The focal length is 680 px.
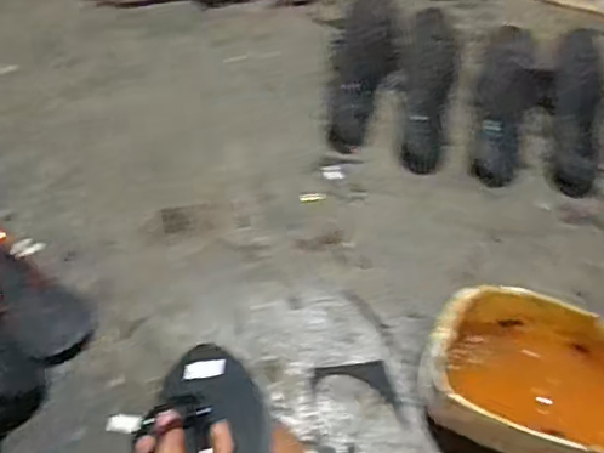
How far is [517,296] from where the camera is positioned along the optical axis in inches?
23.47

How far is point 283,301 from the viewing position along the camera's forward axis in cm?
69.9

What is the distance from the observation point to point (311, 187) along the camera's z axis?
0.77m

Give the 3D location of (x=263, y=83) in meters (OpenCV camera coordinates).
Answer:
(-0.048, -0.179, 0.844)

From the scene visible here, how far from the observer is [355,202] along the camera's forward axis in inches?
30.10

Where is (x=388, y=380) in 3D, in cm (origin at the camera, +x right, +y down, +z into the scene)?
(8.3, 14.8, 65.6)

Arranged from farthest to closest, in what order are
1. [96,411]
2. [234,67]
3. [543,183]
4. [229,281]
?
[234,67], [543,183], [229,281], [96,411]

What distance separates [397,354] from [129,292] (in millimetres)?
278

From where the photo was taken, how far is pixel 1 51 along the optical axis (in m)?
0.89

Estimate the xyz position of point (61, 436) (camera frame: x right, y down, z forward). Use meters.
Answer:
(-0.220, 0.192, 0.625)

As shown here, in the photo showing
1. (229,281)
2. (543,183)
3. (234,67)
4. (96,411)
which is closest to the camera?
(96,411)

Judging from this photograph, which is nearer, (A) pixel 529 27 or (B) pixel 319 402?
(B) pixel 319 402

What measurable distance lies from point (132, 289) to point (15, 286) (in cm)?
11.5

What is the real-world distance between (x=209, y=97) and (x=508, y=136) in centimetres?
37.1

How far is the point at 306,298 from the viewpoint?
2.310ft

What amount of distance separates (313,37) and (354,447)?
0.50 m

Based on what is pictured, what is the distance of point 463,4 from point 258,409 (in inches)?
26.39

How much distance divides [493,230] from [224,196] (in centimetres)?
30.4

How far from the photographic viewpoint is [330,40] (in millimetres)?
853

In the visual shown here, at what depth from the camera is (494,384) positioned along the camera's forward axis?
0.63 metres

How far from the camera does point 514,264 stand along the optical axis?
734 millimetres

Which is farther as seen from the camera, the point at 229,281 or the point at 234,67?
the point at 234,67

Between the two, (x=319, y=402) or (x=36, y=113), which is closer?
(x=319, y=402)
